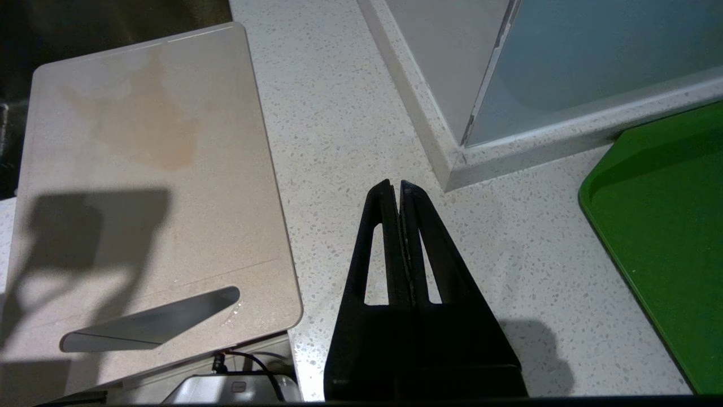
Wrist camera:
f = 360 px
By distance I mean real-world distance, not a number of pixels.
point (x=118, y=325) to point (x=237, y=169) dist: 17.8 cm
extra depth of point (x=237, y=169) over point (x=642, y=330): 7.8 cm
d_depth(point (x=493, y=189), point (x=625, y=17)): 12.5 cm
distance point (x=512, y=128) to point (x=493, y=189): 6.6 cm
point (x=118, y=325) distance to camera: 31.8 cm
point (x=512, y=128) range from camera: 32.0 cm
